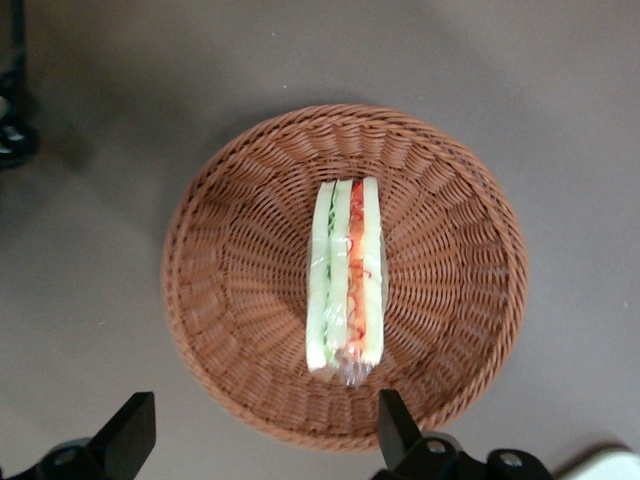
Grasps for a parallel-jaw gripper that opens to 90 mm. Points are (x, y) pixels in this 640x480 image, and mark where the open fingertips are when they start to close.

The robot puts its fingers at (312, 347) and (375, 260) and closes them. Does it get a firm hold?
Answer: No

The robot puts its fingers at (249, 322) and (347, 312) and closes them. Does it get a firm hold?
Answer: No

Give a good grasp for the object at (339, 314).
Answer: [[294, 277], [392, 278]]

